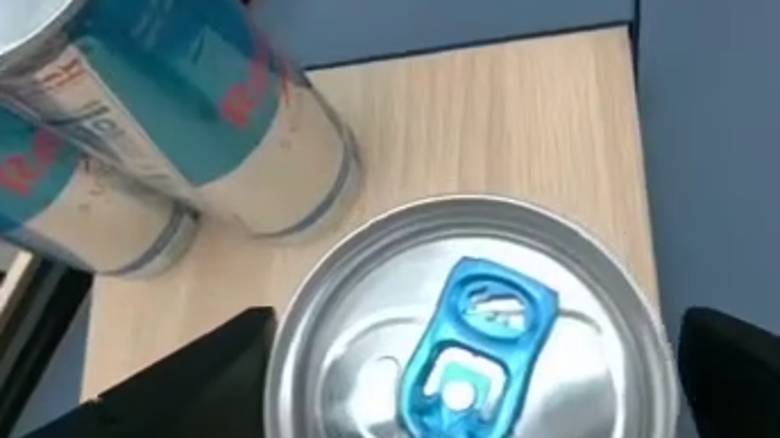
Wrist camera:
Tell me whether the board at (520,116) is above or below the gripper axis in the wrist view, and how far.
Up: 0.3 centimeters

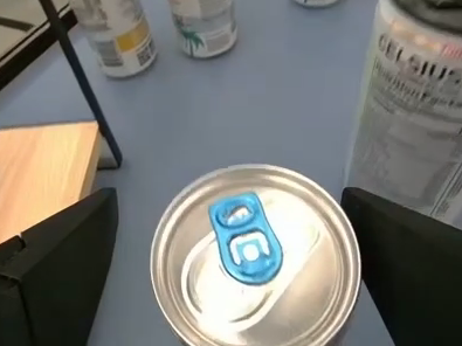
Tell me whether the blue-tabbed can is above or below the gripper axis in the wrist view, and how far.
Down: 0.5 centimeters

